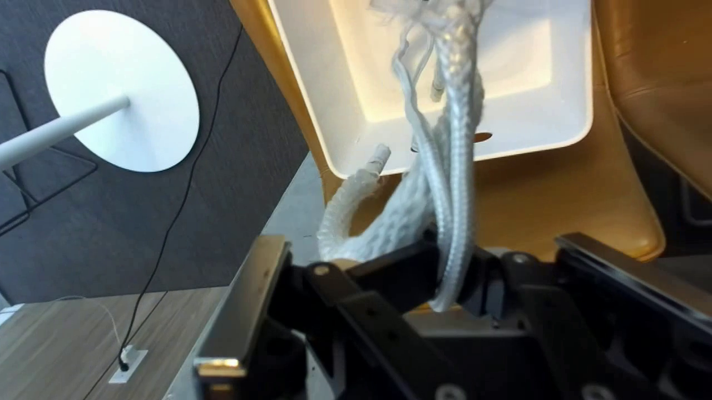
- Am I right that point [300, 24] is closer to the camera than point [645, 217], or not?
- nope
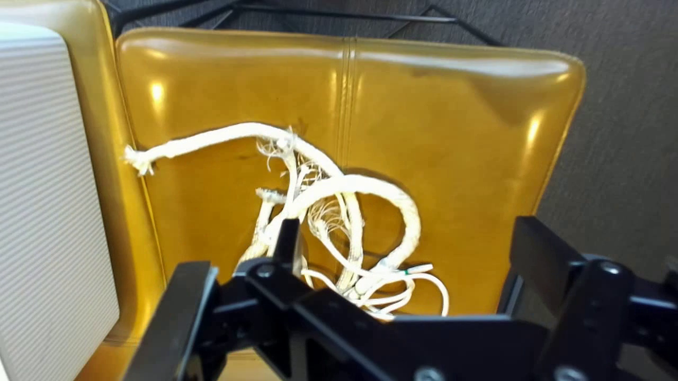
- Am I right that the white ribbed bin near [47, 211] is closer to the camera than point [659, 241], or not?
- yep
